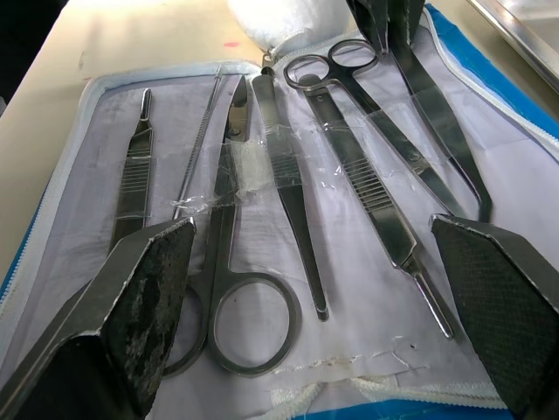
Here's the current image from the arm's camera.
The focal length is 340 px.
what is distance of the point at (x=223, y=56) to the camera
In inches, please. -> about 6.8 in
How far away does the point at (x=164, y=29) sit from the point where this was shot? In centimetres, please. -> about 20.3 cm
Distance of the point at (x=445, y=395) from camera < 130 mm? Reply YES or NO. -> YES
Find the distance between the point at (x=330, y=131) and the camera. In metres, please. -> about 0.124 m
